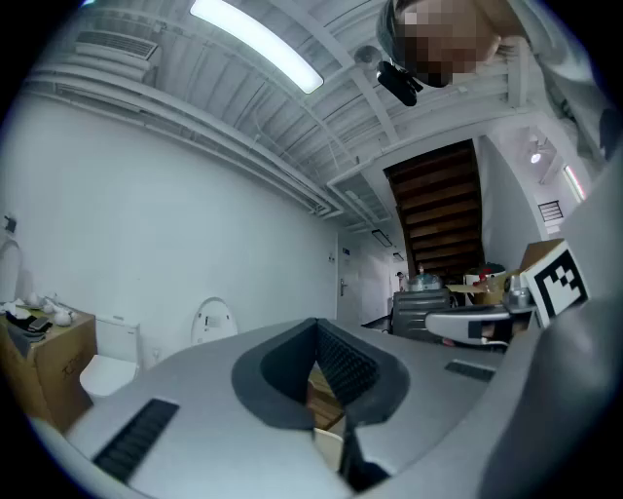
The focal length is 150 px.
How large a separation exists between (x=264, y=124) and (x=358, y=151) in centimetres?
121.2

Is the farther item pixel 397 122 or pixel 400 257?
pixel 400 257

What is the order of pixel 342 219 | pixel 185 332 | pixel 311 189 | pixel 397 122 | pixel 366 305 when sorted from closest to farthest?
pixel 185 332
pixel 397 122
pixel 311 189
pixel 342 219
pixel 366 305

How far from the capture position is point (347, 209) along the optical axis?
273.7cm

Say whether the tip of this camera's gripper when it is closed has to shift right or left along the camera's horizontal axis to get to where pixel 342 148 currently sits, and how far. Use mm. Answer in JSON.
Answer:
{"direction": "right", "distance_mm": 319}

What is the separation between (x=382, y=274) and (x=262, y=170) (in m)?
4.760

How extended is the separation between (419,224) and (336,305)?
201.7 centimetres

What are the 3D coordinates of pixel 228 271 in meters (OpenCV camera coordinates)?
(-0.857, 0.228, 1.356)

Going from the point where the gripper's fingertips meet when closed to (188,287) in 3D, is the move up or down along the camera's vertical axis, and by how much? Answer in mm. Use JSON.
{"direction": "down", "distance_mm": 291}

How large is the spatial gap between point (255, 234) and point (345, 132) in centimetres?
161.3

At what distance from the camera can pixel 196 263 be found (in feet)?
3.724

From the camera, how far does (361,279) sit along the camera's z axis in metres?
3.573

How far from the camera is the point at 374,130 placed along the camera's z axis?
136.6cm

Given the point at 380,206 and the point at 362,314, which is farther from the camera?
the point at 362,314

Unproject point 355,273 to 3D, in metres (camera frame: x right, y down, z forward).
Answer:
(1.003, 0.580, 3.372)

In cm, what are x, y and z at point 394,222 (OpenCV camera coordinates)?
(184.0, -59.2, 305.5)

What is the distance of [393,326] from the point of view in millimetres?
1144

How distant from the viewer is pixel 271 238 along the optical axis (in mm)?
1830

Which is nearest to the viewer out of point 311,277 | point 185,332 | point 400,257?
point 185,332

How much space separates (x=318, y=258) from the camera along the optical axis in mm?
2474

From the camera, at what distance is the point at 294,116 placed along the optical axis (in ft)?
4.177

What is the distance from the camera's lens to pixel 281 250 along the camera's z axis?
75.67 inches

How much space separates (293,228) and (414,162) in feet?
6.366

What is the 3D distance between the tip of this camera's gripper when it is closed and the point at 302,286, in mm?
2042

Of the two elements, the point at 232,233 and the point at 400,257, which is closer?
the point at 232,233

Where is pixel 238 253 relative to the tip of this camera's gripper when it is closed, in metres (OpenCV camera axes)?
(-0.804, 0.001, 1.368)

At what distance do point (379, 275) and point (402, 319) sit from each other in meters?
3.810
